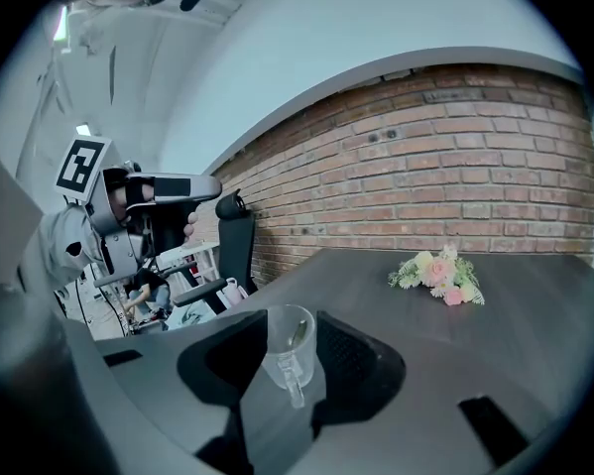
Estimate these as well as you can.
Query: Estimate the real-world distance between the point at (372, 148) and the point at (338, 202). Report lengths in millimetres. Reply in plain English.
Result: It's about 257 mm.
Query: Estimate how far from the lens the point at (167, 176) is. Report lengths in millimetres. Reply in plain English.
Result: It's 116 mm away.
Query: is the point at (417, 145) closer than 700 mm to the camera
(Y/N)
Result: Y
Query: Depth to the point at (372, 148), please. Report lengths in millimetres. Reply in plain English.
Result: It's roughly 483 mm from the lens.
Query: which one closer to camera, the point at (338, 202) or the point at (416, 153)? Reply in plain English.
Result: The point at (416, 153) is nearer the lens.
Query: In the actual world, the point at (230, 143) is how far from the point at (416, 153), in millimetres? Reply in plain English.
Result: Close to 935 mm.
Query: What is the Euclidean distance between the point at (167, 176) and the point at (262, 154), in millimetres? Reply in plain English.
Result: Looks like 829 mm.
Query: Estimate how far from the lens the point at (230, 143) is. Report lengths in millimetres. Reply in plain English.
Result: I'd say 769 mm.
